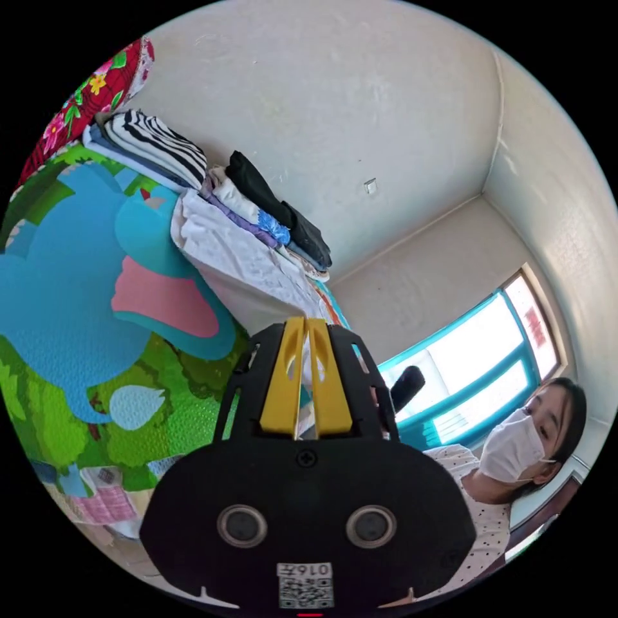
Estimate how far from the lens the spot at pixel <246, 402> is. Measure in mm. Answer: 67 millimeters
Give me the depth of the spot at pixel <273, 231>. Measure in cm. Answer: 70.3 centimeters
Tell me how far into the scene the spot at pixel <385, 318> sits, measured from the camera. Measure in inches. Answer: 77.9 inches
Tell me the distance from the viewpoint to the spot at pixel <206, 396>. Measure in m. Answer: 0.216 meters
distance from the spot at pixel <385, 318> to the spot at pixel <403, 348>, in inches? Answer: 15.8 inches
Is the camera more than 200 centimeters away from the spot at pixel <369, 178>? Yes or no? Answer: no
